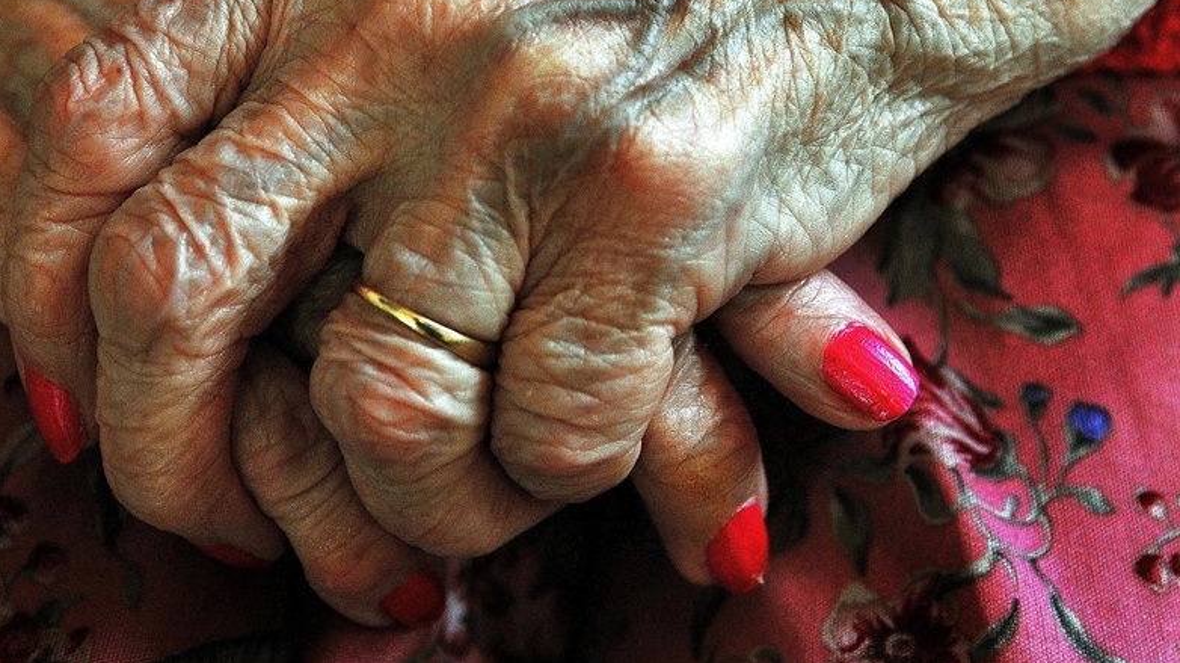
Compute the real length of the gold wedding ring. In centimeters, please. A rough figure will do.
2cm
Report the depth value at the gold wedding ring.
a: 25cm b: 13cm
a
